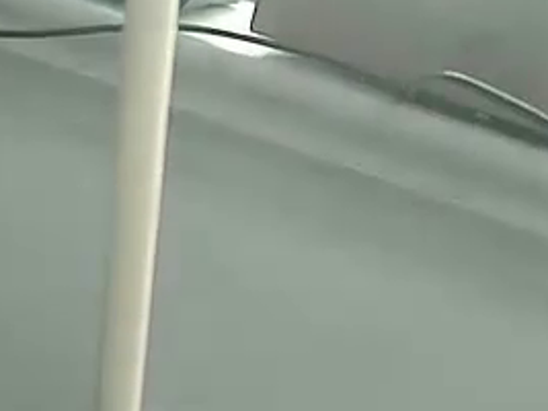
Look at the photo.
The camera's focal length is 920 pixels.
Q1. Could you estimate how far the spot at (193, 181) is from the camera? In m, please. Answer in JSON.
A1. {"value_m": 0.389}

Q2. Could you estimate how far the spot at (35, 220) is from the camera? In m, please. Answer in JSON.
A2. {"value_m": 0.417}

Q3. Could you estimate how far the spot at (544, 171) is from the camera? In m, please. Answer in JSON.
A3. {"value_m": 0.326}

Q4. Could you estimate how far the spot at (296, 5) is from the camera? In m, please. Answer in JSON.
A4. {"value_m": 0.346}

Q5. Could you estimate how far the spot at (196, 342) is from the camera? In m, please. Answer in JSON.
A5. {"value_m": 0.410}

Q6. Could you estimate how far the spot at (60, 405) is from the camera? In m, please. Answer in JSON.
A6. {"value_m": 0.440}

